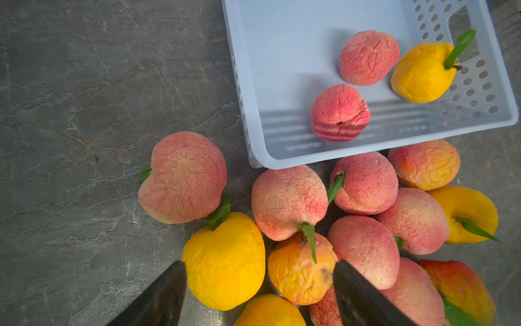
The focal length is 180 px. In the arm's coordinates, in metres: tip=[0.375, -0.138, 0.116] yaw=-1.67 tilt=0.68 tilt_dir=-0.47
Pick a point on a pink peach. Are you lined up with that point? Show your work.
Pink peach: pixel (415, 219)
Spot straight below the gripper: (241, 244)
Gap right in the picture ≈ 0.185 m
Gap up in the picture ≈ 0.011 m
Picture right, in the arm's axes = (cos(yaw), sin(yaw)) = (cos(-1.67), sin(-1.67)) = (-0.099, -0.995)
Picture up, in the arm's axes = (-sin(yaw), cos(yaw)) = (0.995, -0.099)
Move = gap right × picture right + gap up × picture up = 0.185 × (-0.099, -0.995) + 0.011 × (0.995, -0.099) = (-0.007, -0.185) m
Target = tip + move = (0.375, -0.138) + (-0.007, -0.185) = (0.368, -0.323) m
Length of the move = √((-0.007)² + (-0.185)²) = 0.185 m
Lined up (within 0.02 m)? 0.185 ≥ 0.02, so no
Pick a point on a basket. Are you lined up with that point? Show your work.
Basket: pixel (288, 37)
Spot straight below the gripper: (241, 244)
Gap right in the picture ≈ 0.071 m
Gap up in the picture ≈ 0.230 m
Picture right, in the arm's axes = (cos(yaw), sin(yaw)) = (cos(-1.67), sin(-1.67)) = (-0.099, -0.995)
Picture up, in the arm's axes = (-sin(yaw), cos(yaw)) = (0.995, -0.099)
Move = gap right × picture right + gap up × picture up = 0.071 × (-0.099, -0.995) + 0.230 × (0.995, -0.099) = (0.222, -0.093) m
Target = tip + move = (0.375, -0.138) + (0.222, -0.093) = (0.597, -0.231) m
Length of the move = √(0.222² + (-0.093)²) = 0.241 m
Lined up (within 0.02 m)? 0.241 ≥ 0.02, so no
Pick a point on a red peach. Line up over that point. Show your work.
Red peach: pixel (180, 193)
Spot straight below the gripper: (241, 244)
Gap right in the picture ≈ -0.047 m
Gap up in the picture ≈ 0.037 m
Picture right, in the arm's axes = (cos(yaw), sin(yaw)) = (cos(-1.67), sin(-1.67)) = (-0.099, -0.995)
Picture up, in the arm's axes = (-sin(yaw), cos(yaw)) = (0.995, -0.099)
Move = gap right × picture right + gap up × picture up = -0.047 × (-0.099, -0.995) + 0.037 × (0.995, -0.099) = (0.041, 0.043) m
Target = tip + move = (0.375, -0.138) + (0.041, 0.043) = (0.416, -0.095) m
Length of the move = √(0.041² + 0.043²) = 0.059 m
Lined up before the move (within 0.02 m)? 0.059 ≥ 0.02, so no
